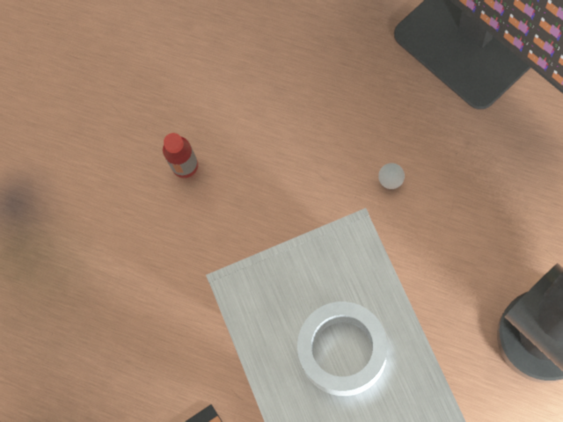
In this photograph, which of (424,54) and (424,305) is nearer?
(424,305)

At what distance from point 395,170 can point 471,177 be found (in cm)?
13.5

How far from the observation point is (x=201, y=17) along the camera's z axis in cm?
166.7

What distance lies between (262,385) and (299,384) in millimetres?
47

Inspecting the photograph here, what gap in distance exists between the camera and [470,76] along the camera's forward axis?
1578 millimetres

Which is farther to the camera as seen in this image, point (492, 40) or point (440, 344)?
point (492, 40)

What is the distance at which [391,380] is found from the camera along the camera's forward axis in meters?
1.17

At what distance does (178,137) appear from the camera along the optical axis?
4.856ft

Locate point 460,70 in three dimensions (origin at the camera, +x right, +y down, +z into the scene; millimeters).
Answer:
(307, -241, 1583)

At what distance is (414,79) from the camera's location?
1.60 meters

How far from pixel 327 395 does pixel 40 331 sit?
570 millimetres

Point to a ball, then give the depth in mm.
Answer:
(391, 176), 1501 mm

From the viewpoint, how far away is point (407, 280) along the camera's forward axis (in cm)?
148.9

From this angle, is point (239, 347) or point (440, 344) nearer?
point (239, 347)

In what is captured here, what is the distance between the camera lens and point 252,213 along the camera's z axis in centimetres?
154.5

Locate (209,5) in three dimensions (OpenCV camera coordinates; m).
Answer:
(-0.130, -0.372, 1.673)

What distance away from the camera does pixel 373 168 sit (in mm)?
1552

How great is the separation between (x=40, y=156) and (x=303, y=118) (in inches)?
18.21
